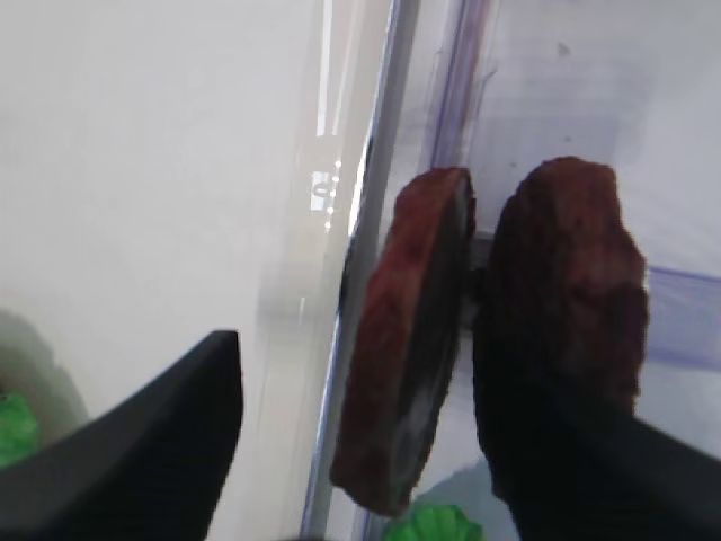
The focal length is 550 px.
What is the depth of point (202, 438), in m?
0.10
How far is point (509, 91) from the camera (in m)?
0.19
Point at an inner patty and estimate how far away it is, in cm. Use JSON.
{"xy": [401, 337], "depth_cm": 11.3}
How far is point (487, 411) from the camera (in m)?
0.12
